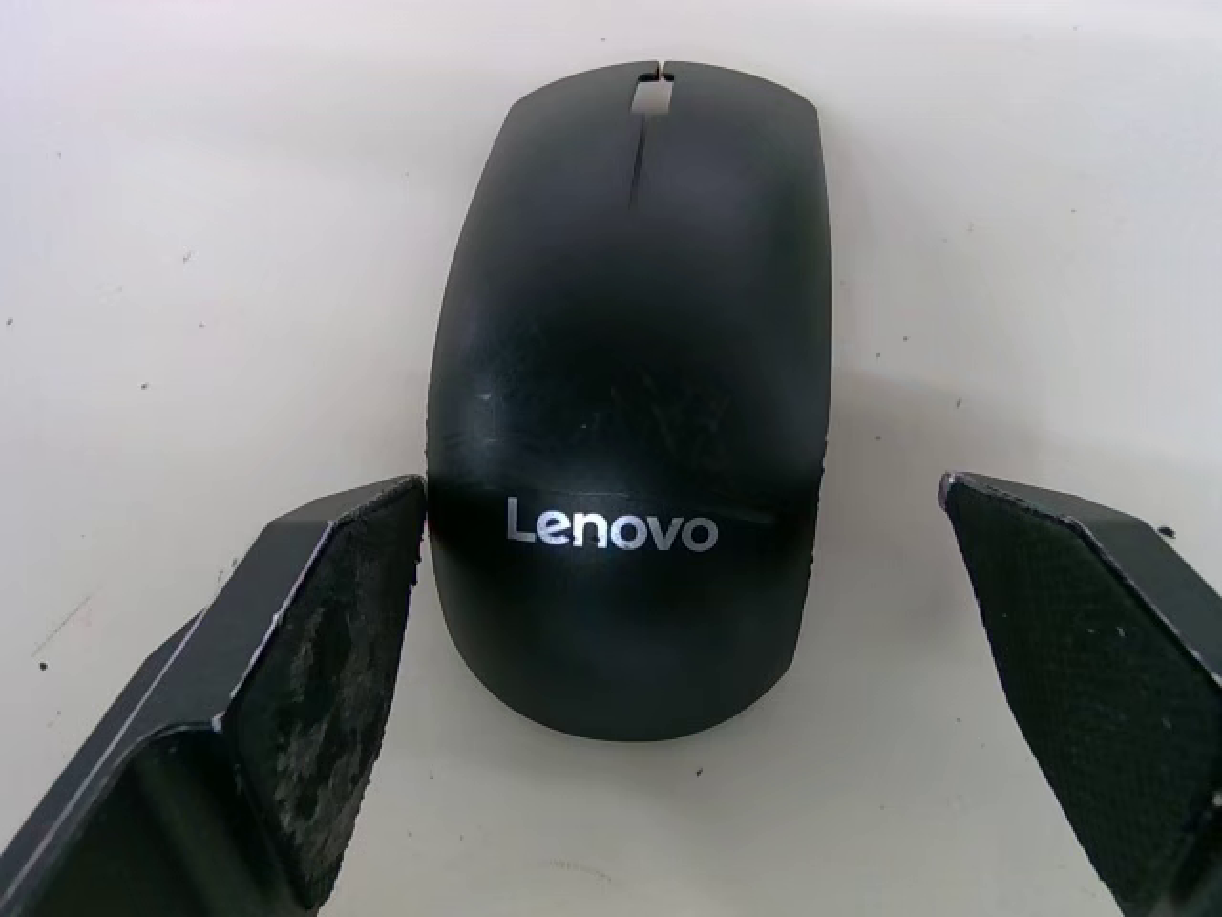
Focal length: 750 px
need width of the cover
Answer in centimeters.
around 5.4 cm

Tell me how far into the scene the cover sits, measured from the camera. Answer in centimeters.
around 9.2 cm

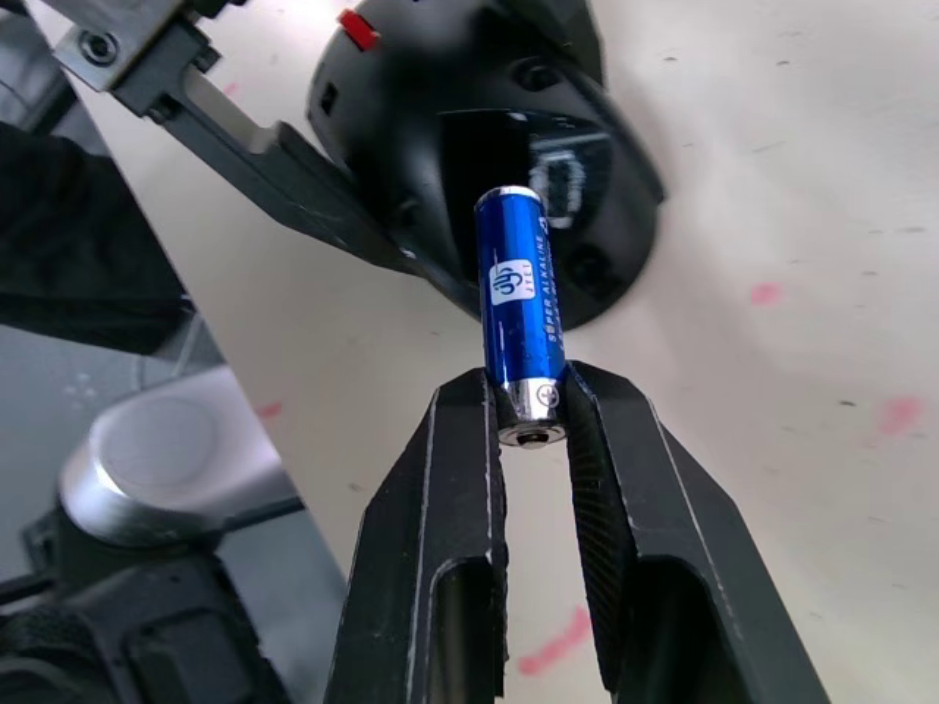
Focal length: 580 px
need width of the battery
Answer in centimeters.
around 1.4 cm

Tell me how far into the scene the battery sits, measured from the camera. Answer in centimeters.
around 9.8 cm

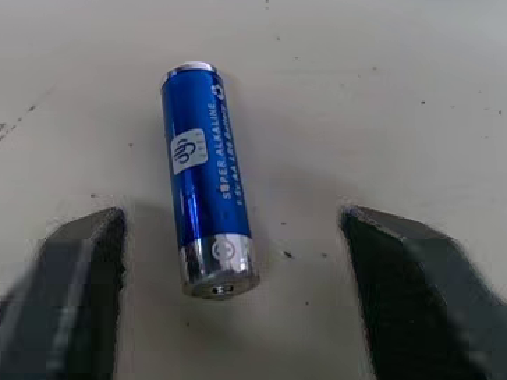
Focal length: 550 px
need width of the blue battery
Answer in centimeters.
around 1.3 cm

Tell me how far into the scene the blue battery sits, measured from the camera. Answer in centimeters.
around 10.3 cm

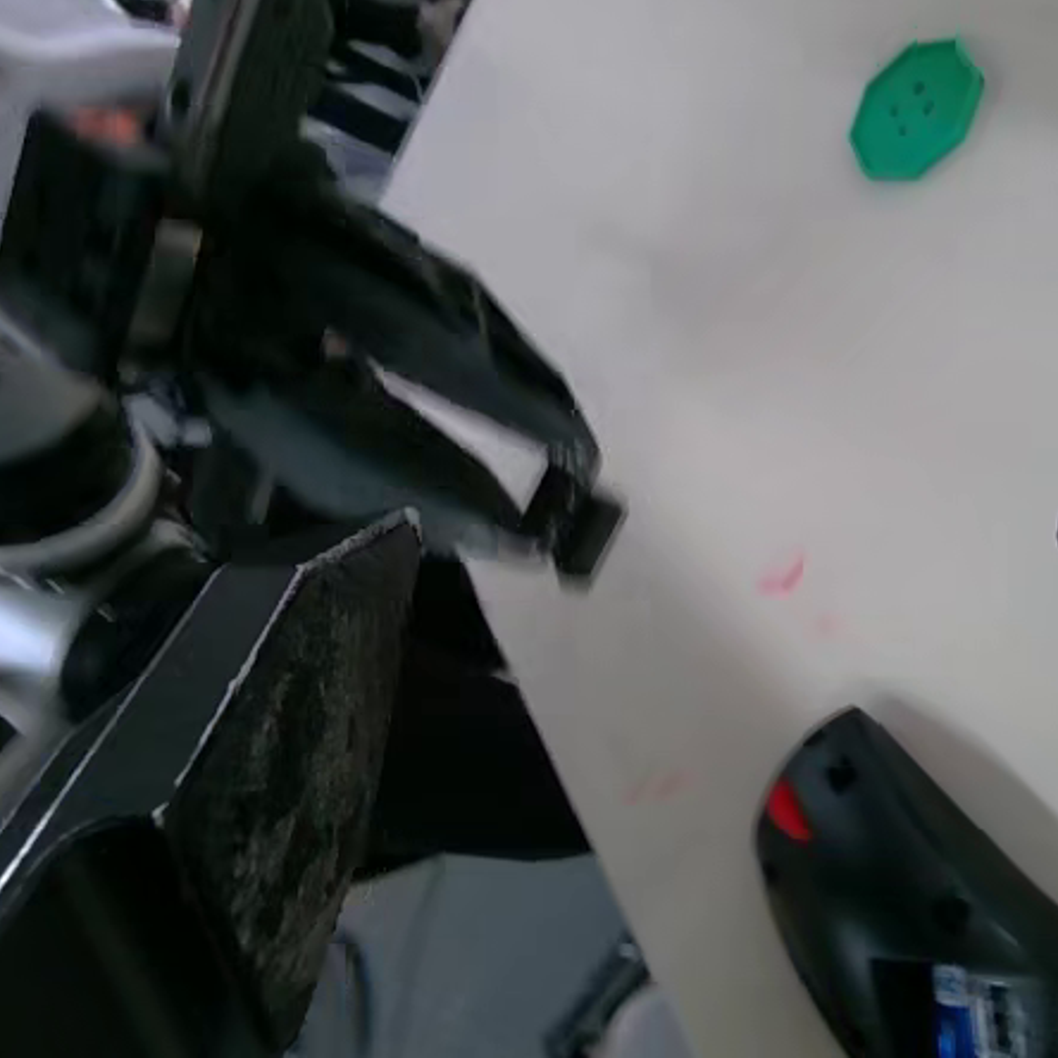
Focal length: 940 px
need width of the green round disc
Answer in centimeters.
around 4.4 cm

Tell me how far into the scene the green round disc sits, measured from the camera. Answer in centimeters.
around 28.7 cm

